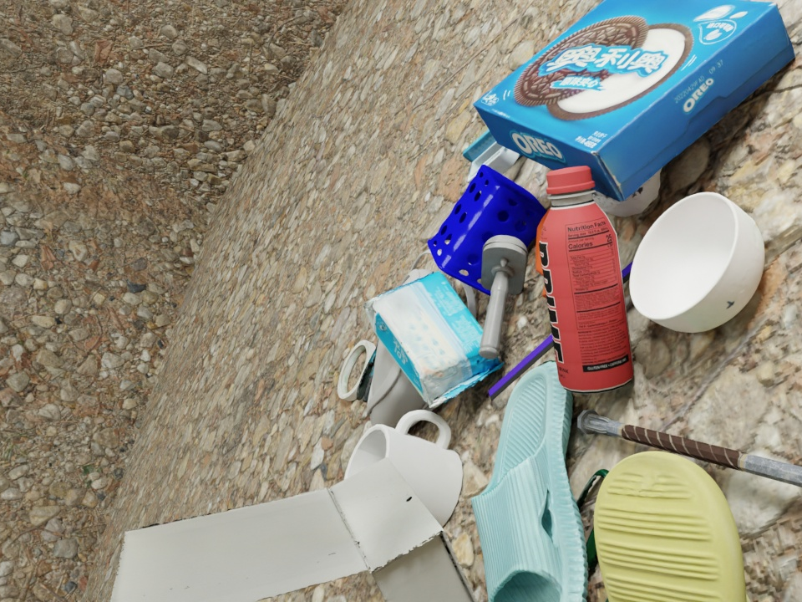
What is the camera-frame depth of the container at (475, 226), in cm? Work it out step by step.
Opposite edges: (521, 186), (454, 278)
True size parallel to the image plane ≈ 12.9 cm
Size in the image = √((521 - 454)² + (278 - 186)²) = 114 px
Focal length ≈ 770 px
Distance from the camera = focal length × true size / size in the image = 770 × 12.9 / 114 = 87.1 cm
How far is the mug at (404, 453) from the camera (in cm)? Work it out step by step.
Opposite edges: (356, 444), (460, 494)
True size parallel to the image plane ≈ 11.9 cm
Size in the image = √((460 - 356)² + (494 - 444)²) = 115 px
Distance from the camera = focal length × true size / size in the image = 770 × 11.9 / 115 = 79.7 cm
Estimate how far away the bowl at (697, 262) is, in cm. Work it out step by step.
Opposite edges: (697, 192), (697, 332)
True size parallel to the image plane ≈ 10.5 cm
Size in the image = 332 - 192 = 140 px
Distance from the camera = focal length × true size / size in the image = 770 × 10.5 / 140 = 57.8 cm
